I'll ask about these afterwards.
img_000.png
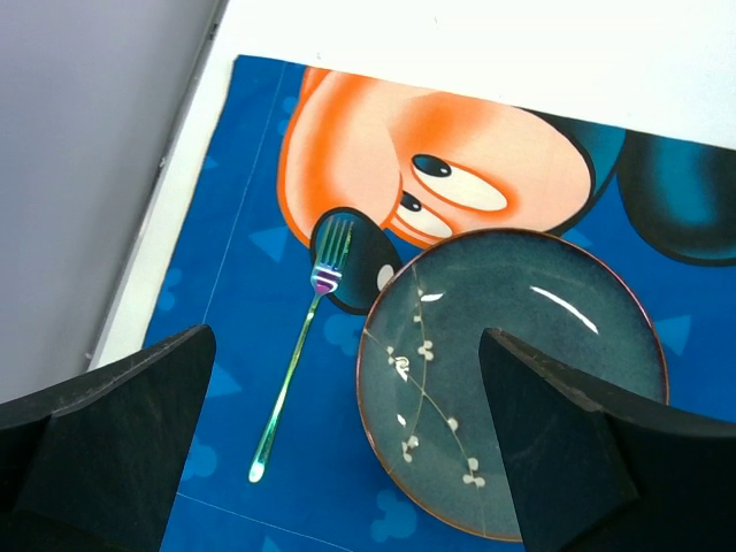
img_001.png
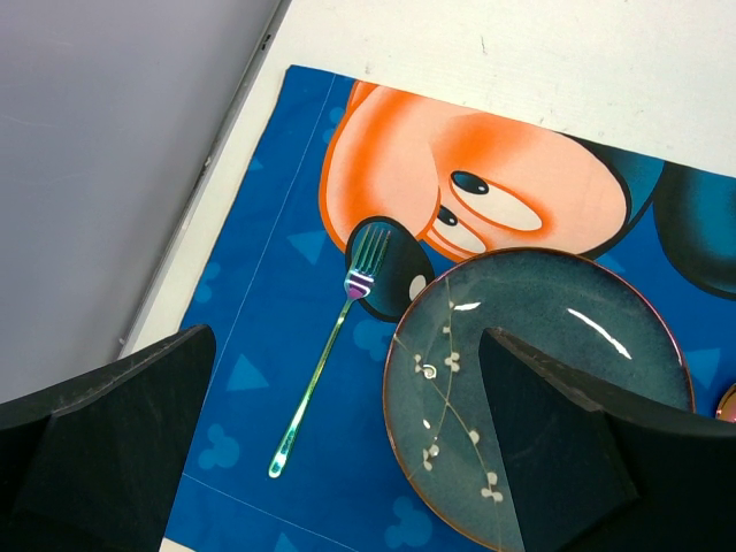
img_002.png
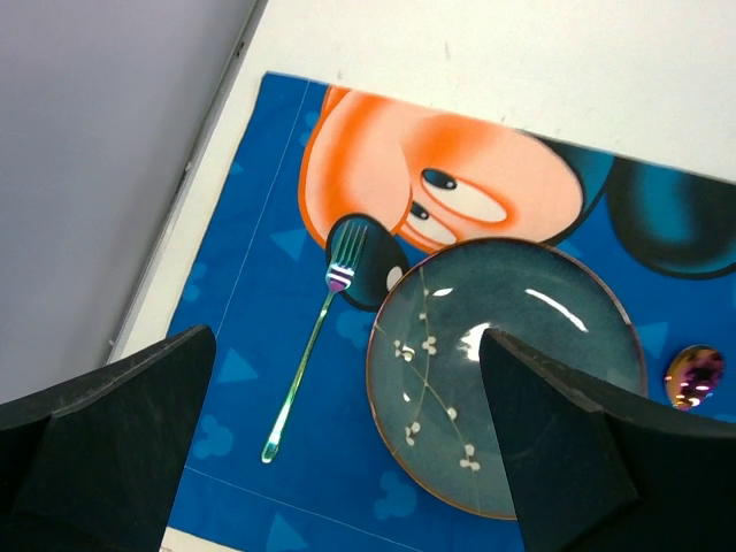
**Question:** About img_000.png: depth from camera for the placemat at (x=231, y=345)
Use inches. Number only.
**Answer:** 14.0

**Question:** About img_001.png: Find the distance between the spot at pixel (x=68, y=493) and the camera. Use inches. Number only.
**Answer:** 3.0

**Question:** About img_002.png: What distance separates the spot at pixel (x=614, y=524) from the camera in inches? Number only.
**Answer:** 2.8

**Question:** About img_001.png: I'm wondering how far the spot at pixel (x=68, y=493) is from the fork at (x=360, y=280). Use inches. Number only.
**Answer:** 11.7

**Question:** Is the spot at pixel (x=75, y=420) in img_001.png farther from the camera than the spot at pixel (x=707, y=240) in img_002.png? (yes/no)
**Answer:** no

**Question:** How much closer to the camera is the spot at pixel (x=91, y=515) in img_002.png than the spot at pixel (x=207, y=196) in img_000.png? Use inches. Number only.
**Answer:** 11.6

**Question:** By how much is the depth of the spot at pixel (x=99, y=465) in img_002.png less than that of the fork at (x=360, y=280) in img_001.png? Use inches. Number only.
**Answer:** 11.1

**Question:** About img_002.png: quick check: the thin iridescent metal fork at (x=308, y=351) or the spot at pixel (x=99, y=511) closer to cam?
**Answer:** spot at pixel (x=99, y=511)

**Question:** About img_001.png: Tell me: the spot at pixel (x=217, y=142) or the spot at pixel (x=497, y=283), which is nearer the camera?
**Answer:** spot at pixel (x=497, y=283)

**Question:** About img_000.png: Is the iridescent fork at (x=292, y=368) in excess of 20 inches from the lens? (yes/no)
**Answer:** no

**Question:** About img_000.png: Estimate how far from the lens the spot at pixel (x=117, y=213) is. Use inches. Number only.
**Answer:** 15.9

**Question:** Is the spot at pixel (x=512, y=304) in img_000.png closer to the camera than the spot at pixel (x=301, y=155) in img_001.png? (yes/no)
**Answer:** yes

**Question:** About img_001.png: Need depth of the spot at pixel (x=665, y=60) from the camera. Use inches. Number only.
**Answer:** 15.3

